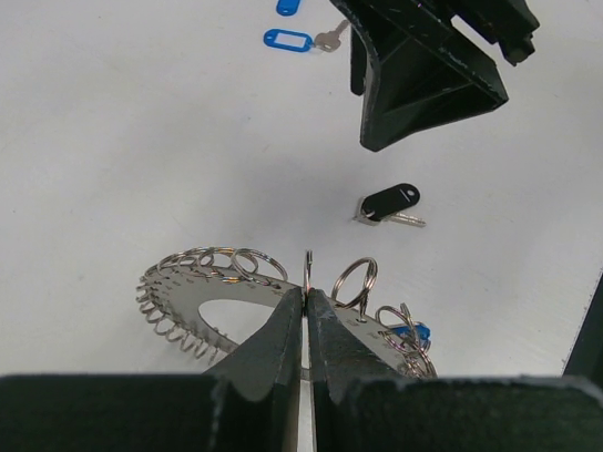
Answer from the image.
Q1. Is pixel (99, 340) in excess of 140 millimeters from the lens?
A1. Yes

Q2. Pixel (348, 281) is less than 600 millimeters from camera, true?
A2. Yes

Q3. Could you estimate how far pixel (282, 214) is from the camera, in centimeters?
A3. 32.9 centimeters

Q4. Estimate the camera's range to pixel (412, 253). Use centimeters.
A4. 31.3 centimeters

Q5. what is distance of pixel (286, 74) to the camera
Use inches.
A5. 15.9 inches

